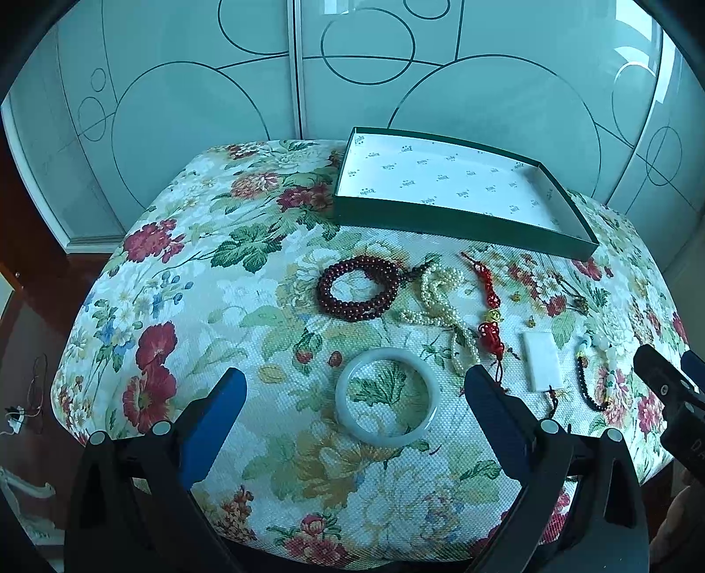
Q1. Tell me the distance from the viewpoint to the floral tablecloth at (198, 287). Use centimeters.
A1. 22.4 cm

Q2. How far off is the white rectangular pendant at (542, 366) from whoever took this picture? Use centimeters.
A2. 17.9 cm

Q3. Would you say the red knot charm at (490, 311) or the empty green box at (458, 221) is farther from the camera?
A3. the empty green box

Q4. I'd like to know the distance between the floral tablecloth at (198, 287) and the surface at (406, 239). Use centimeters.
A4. 20.8 cm

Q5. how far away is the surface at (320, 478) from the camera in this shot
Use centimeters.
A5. 14.0 cm

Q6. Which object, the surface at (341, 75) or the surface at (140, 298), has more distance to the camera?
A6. the surface at (341, 75)

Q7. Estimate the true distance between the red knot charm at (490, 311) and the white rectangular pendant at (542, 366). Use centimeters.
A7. 6.8 cm

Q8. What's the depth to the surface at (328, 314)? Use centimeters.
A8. 21.1 cm

